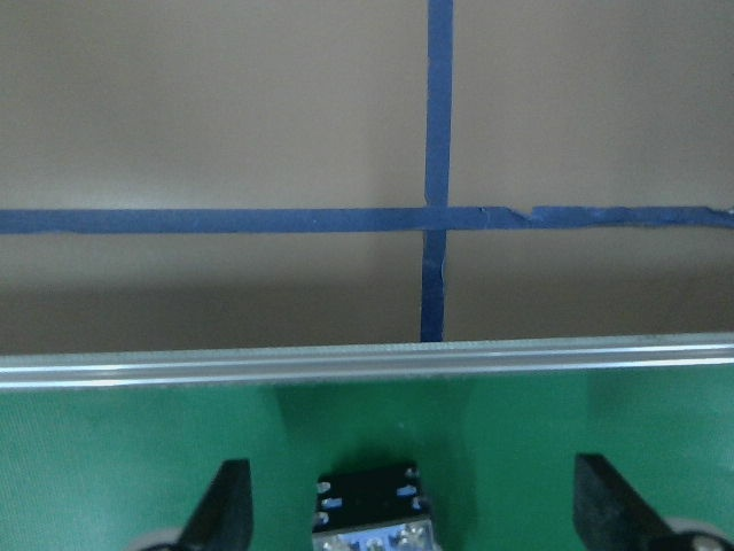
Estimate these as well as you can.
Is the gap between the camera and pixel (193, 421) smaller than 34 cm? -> yes
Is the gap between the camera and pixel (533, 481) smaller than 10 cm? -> no
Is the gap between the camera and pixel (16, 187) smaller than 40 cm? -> yes
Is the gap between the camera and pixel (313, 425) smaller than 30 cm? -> yes
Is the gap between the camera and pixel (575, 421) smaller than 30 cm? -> yes
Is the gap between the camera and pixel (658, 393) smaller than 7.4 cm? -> no
